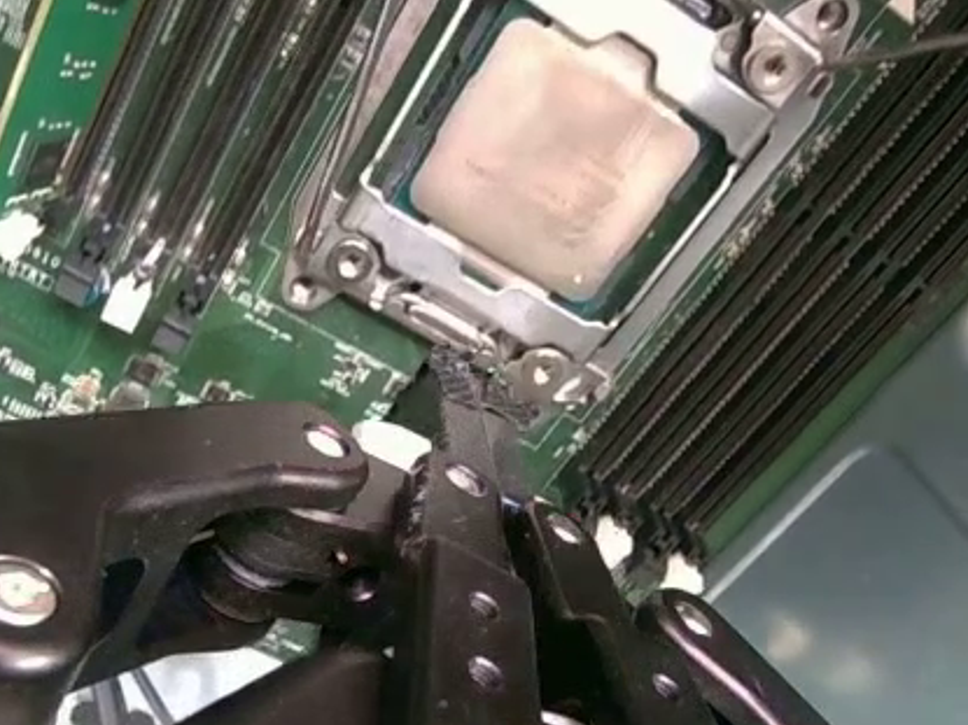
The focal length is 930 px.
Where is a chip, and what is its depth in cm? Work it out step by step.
Location: (558, 159)
Edges: (496, 259), (629, 45)
Size in the image = √((629 − 496)² + (259 − 45)²) = 252 px
Real size ≈ 4.4 cm
Depth = focal length × real size ÷ size in the image = 930 × 4.4 ÷ 252 = 16.2 cm
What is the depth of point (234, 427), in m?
0.107
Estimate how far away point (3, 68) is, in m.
0.171
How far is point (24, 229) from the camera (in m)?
0.168
